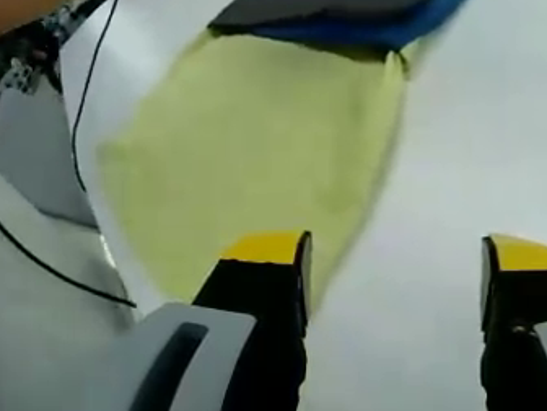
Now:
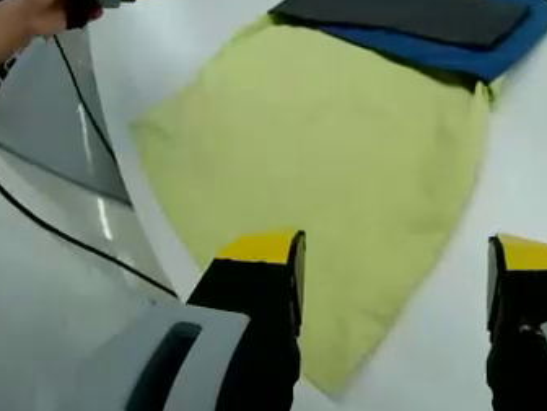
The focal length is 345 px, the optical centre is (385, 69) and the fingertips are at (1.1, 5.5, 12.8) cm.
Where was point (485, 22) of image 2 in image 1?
out of view
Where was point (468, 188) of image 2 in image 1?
[380, 157]
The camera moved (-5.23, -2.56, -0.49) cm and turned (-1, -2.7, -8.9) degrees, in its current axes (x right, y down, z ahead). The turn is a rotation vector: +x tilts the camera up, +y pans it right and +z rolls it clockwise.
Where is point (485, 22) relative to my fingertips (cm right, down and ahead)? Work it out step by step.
Match in image 1: out of view, so can't triangulate
Depth by eye ≈ 31.7 cm
Right of the camera ≈ 9.5 cm
Down from the camera ≈ -4.6 cm
Offset = (right, down, depth) - fingertips = (9.5, -4.6, 31.7) - (1.1, 5.5, 12.8) = (8.4, -10.1, 18.9) cm
Is that point where the fingertips would close? no
